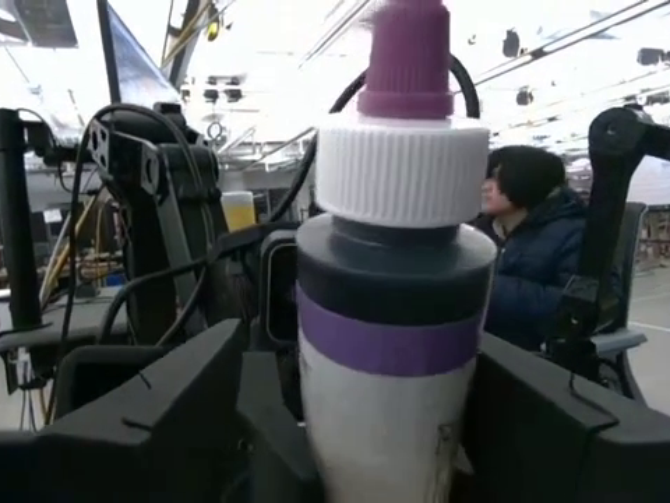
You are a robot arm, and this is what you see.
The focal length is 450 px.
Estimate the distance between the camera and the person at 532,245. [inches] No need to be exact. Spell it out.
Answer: Forty-four inches.
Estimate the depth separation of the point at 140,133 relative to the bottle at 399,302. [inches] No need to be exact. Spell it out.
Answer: Twelve inches.
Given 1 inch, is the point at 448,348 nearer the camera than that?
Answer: No.
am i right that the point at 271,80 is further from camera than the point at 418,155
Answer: Yes.
